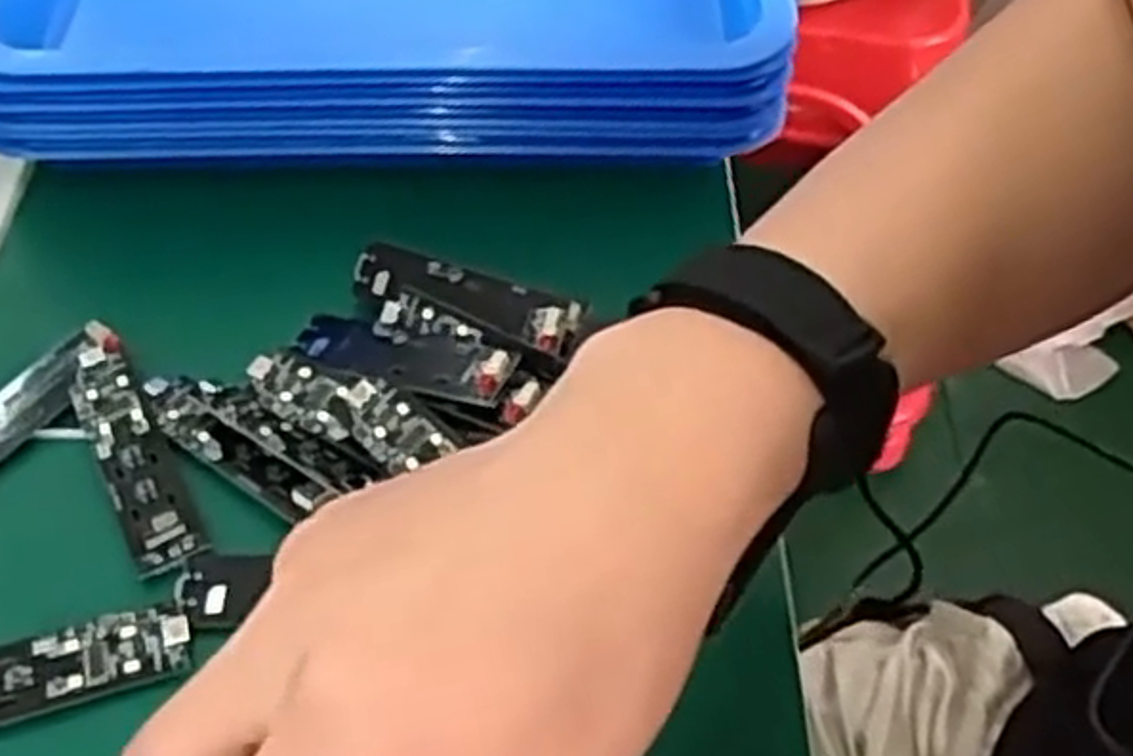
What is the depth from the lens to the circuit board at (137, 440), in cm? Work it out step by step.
Edges: (86, 325), (183, 567)
Actual size across the line of sight ≈ 8.8 cm
Size in pixels = √((183 − 86)² + (567 − 325)²) = 261 px
Focal length ≈ 1250 px
Depth = focal length × actual size ÷ size in pixels = 1250 × 8.8 ÷ 261 = 42.1 cm
